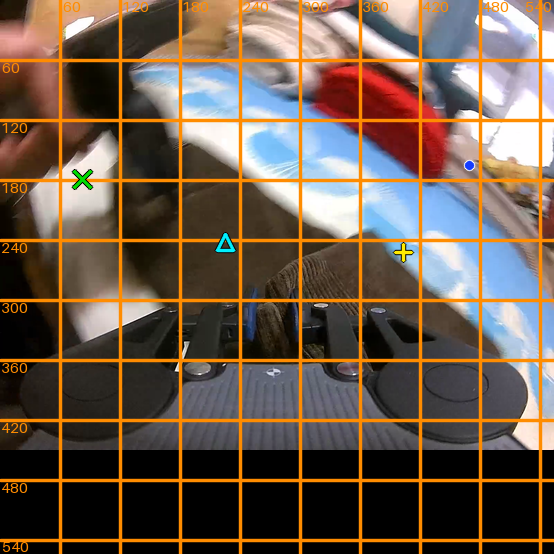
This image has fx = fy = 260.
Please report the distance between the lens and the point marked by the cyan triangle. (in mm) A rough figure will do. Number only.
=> 284
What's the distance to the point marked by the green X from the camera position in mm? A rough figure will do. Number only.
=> 292
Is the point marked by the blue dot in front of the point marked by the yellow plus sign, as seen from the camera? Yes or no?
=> No.
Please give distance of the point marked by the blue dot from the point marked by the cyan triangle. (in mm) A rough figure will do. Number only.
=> 1310
